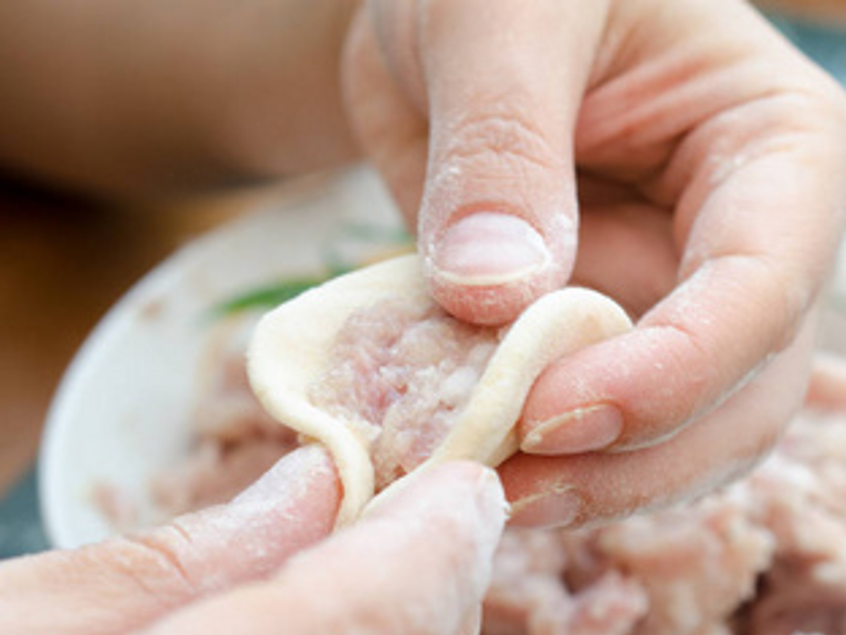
**Question:** Tell me the distance from the viewpoint to the dumpling being formed. I need it in inches. Answer in a sentence.
**Answer:** I'd estimate 10.7 inches.

